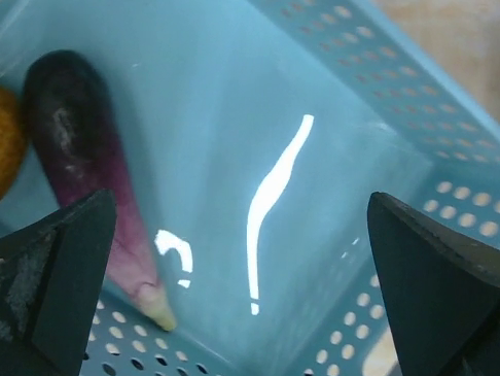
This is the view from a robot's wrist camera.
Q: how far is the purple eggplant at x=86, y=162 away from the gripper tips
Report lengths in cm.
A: From the fingertips, the distance to the purple eggplant at x=86, y=162 comes to 11 centimetres.
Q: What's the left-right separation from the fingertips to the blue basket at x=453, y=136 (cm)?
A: For the fingers to line up with the blue basket at x=453, y=136, the hand should shift 12 centimetres to the right.
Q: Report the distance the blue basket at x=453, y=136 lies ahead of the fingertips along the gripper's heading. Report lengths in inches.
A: For the fingertips to be even with the blue basket at x=453, y=136, the arm must advance 3 inches.
